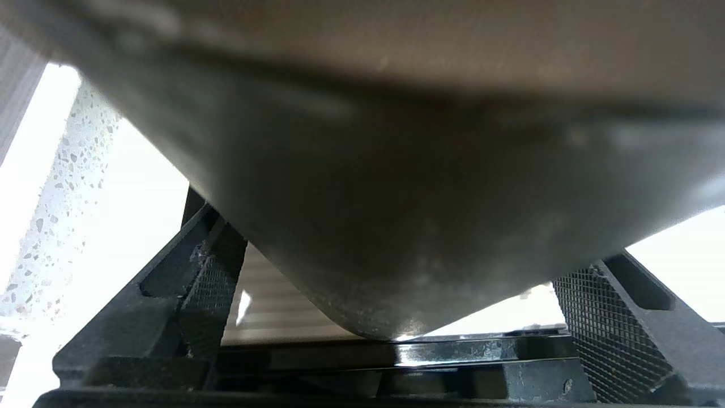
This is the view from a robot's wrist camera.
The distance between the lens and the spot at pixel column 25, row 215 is 17 centimeters.
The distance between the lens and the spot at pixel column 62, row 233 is 19 centimeters.
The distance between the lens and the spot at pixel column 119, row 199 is 22 centimeters.
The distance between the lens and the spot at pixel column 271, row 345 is 11 centimeters.
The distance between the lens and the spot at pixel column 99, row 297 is 19 centimeters.
